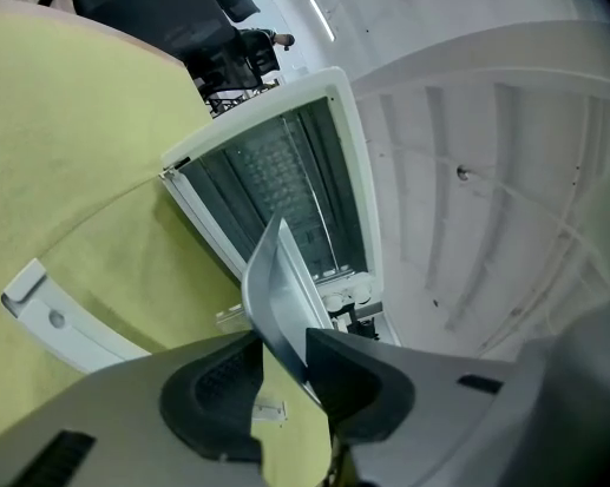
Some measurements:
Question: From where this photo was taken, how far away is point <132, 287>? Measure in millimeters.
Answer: 121mm

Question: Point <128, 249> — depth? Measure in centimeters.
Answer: 12.6cm

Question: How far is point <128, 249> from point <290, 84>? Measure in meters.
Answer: 0.241m

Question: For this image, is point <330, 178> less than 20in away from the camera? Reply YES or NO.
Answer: YES

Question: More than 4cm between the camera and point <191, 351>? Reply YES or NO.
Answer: YES

